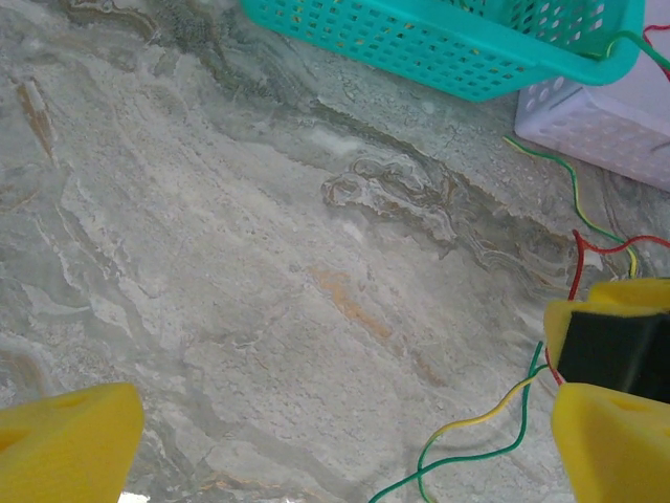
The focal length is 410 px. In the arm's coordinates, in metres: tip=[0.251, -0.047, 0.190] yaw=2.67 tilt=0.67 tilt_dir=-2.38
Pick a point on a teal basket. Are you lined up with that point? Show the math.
Teal basket: pixel (408, 46)
Going straight down, the gripper lands at: (277, 355)
Offset right in the picture ~ 0.072 m
Offset up in the picture ~ 0.191 m
Picture right, in the arm's axes = (cos(yaw), sin(yaw)) = (cos(2.67), sin(2.67)) = (-0.891, 0.454)
Picture up, in the arm's axes = (-sin(yaw), cos(yaw)) = (-0.454, -0.891)
Move = offset right * picture right + offset up * picture up = 0.072 * (-0.891, 0.454) + 0.191 * (-0.454, -0.891) = (-0.151, -0.137) m
New position = tip + move = (0.251, -0.047) + (-0.151, -0.137) = (0.100, -0.184) m
Distance to move = sqrt((-0.151)**2 + (-0.137)**2) = 0.204 m
Lined up (within 0.02 m)? 0.204 >= 0.02, so no
